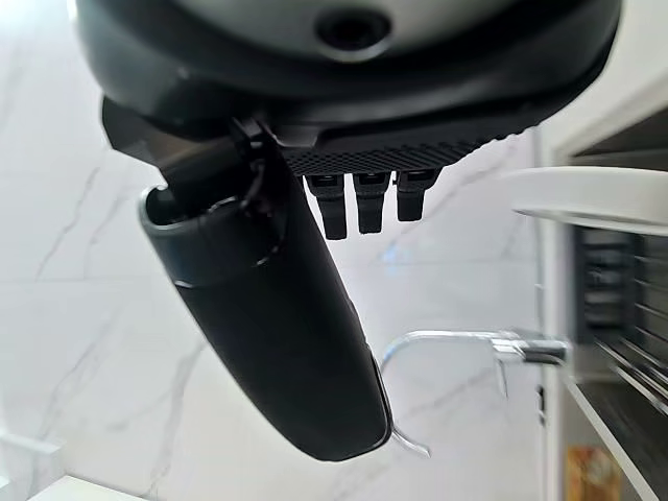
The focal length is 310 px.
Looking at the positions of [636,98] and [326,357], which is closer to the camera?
[326,357]

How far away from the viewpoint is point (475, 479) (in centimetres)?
64.5

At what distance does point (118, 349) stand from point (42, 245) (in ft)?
1.191

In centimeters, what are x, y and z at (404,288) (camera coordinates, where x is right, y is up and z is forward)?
(14.3, -5.6, 64.9)

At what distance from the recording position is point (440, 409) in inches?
25.66

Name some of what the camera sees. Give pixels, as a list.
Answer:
- curved chrome tap (514, 347)

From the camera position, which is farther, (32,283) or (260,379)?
(32,283)

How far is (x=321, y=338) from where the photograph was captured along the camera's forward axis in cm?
6.8

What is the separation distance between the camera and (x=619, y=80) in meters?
0.270

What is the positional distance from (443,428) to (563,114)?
0.600m

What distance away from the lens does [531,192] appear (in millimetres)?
254

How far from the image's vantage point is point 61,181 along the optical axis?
81.1cm

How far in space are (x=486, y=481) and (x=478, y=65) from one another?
0.811 meters

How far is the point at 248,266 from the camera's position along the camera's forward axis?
5.6cm

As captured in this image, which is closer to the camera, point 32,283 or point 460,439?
point 460,439

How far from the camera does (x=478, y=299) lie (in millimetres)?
601

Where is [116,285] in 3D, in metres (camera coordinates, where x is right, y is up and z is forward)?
(-0.570, -0.061, 0.813)

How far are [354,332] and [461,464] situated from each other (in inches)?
29.48
